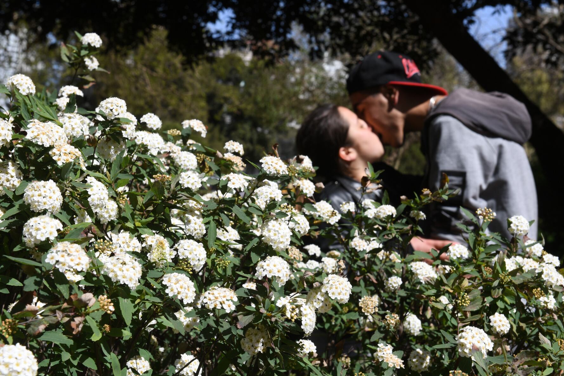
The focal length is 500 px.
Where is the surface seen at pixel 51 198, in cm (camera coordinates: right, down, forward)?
(-62, 3, 135)

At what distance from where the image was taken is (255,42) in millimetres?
6371

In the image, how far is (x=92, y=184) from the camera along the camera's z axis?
4.84 feet

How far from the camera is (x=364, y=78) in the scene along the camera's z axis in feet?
10.5

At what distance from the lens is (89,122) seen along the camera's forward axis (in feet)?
5.98

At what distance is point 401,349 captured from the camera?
200cm

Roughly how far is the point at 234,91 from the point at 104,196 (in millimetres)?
19049

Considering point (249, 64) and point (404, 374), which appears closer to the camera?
point (404, 374)

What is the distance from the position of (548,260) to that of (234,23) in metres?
5.22

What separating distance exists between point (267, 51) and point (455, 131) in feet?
14.0

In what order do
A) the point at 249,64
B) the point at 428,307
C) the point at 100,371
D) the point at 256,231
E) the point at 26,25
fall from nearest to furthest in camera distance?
1. the point at 100,371
2. the point at 256,231
3. the point at 428,307
4. the point at 26,25
5. the point at 249,64

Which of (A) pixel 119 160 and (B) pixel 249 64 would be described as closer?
(A) pixel 119 160

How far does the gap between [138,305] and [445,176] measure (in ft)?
4.22

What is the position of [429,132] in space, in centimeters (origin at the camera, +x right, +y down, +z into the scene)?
(83, -31, 282)

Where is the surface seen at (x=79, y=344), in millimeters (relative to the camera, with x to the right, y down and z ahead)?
(-555, 429, 1386)

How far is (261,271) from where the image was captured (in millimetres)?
1491

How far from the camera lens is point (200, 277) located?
5.97 ft

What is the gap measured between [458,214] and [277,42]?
4505mm

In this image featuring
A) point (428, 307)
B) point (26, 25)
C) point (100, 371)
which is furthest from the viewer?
point (26, 25)

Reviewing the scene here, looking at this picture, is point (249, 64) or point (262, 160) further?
point (249, 64)

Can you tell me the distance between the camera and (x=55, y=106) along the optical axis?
2051 millimetres

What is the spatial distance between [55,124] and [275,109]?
16879 millimetres

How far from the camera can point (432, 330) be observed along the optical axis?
6.59 feet
